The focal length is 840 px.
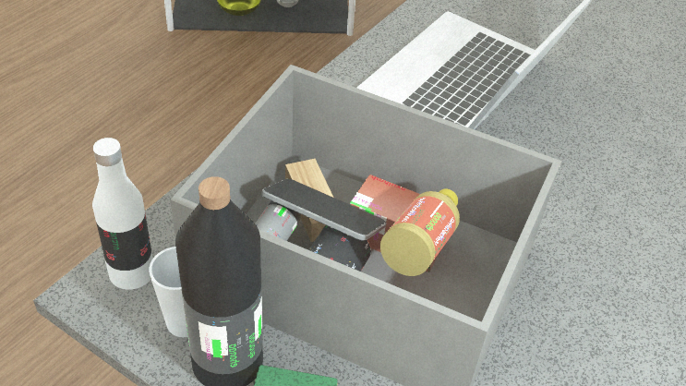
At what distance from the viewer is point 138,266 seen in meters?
1.085

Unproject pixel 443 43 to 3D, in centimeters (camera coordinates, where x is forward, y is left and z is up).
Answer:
(151.0, -18.2, 27.0)

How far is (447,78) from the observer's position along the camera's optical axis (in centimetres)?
144.0

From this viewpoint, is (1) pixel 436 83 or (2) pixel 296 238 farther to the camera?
(1) pixel 436 83

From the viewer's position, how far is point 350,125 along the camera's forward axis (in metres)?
1.199

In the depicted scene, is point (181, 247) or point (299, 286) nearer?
point (181, 247)

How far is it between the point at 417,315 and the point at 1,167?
68.86 inches

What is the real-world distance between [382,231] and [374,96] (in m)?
0.186

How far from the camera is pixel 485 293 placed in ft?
3.728

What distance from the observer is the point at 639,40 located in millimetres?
1575

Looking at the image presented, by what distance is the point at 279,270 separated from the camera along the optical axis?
991 millimetres

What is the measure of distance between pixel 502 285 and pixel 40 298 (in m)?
0.595

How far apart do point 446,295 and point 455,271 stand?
0.044 m

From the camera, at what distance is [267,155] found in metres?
1.205

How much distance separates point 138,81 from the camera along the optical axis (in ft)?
8.579

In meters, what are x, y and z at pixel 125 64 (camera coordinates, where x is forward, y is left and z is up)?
(2.670, 0.692, 0.409)

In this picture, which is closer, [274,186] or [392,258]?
[392,258]
